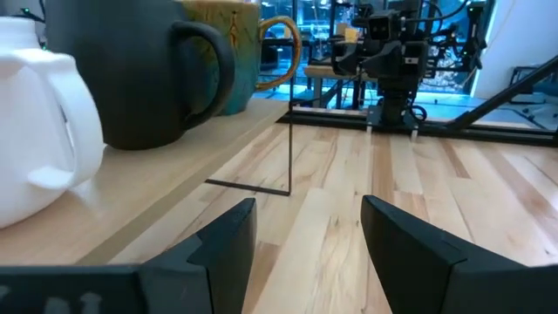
* **the mug at <231, 16> camera range:** 267mm
* **claw alignment to the mug at <231, 16>:** 59mm to the left, 93mm up
